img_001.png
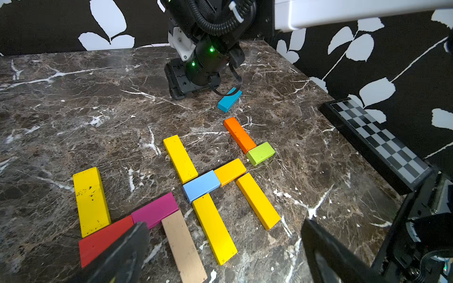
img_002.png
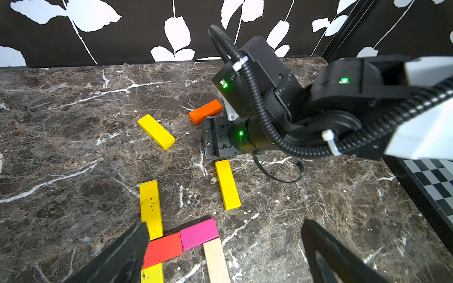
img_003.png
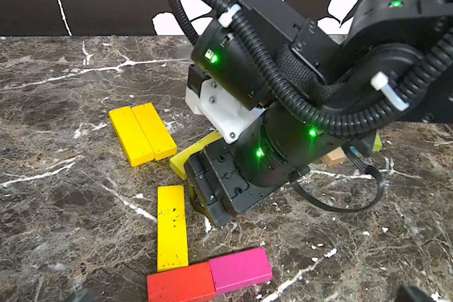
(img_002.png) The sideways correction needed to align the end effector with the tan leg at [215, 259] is 1.1 cm left.
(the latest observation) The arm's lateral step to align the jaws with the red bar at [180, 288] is 5.6 cm left.
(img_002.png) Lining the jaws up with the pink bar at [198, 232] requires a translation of 3.9 cm left and 16.4 cm down.
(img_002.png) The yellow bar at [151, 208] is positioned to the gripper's left.
